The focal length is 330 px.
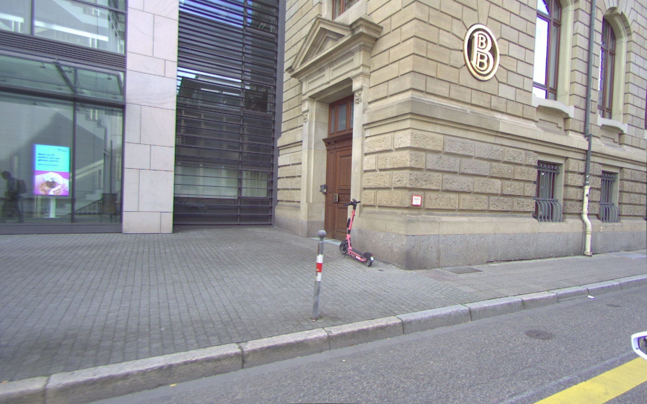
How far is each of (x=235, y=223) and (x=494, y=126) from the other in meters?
8.22

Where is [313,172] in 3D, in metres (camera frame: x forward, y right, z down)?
(9.98, -0.36, -0.92)

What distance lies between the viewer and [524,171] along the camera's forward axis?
8.60 metres

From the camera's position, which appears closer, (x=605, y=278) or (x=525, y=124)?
(x=605, y=278)

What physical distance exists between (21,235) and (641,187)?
19527 millimetres

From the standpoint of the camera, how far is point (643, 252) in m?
10.6

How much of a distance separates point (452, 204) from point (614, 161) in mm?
7920

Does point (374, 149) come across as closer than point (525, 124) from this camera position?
Yes

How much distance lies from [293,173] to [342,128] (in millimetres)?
2225

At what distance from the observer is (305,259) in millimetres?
6856

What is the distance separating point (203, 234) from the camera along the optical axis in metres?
9.21

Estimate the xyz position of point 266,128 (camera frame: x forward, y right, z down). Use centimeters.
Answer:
(1174, -212, -257)

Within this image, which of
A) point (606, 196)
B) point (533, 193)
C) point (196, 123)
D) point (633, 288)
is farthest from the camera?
point (606, 196)

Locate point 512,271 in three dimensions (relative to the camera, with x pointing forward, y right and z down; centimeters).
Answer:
(692, 389, 134)

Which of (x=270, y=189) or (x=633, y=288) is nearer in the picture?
(x=633, y=288)

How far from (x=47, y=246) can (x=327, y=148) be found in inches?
275

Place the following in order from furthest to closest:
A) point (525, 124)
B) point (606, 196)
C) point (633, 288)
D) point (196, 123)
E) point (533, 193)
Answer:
1. point (606, 196)
2. point (196, 123)
3. point (533, 193)
4. point (525, 124)
5. point (633, 288)

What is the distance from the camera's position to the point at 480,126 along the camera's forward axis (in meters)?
7.67

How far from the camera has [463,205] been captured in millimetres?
7541

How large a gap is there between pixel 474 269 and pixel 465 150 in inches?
98.9

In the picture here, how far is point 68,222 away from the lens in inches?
335

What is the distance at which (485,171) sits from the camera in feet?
25.8

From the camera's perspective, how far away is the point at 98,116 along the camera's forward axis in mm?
22652
